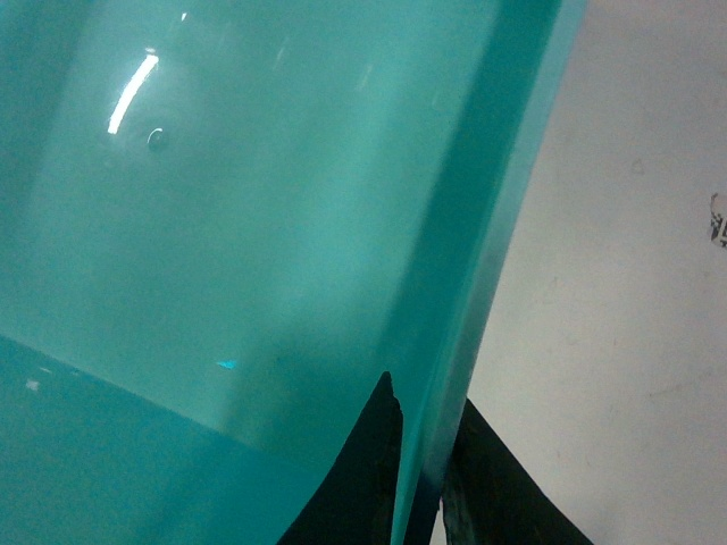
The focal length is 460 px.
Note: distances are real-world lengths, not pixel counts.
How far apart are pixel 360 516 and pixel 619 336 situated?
0.459 feet

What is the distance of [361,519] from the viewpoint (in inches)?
2.46

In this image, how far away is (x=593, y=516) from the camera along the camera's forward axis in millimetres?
161

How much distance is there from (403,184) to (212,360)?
10.7 cm

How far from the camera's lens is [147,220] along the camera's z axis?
0.649 ft

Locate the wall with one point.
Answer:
(487, 261)

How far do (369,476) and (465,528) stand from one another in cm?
2.0

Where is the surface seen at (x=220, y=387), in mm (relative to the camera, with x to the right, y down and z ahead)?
(-63, 44, 189)

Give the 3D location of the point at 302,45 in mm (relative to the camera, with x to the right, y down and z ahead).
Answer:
(-29, -99, 191)

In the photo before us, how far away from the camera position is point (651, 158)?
0.174 meters

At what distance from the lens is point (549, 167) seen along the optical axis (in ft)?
0.580

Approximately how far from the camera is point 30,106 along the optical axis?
0.650 ft

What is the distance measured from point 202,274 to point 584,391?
157 mm

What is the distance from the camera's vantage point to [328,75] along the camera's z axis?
189 mm

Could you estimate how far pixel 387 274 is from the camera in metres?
0.183

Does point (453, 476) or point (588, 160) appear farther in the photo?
point (588, 160)

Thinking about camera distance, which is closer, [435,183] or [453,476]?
[453,476]
